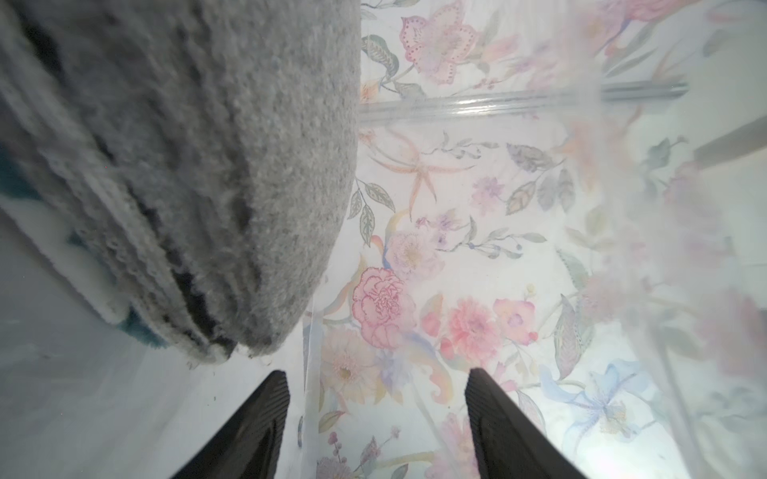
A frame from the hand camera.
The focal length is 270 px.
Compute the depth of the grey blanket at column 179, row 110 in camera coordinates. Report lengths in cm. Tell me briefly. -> Around 6.4 cm.
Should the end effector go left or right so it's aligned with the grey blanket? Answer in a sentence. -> It's left for the grey blanket.
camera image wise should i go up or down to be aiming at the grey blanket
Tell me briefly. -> Looks like up.
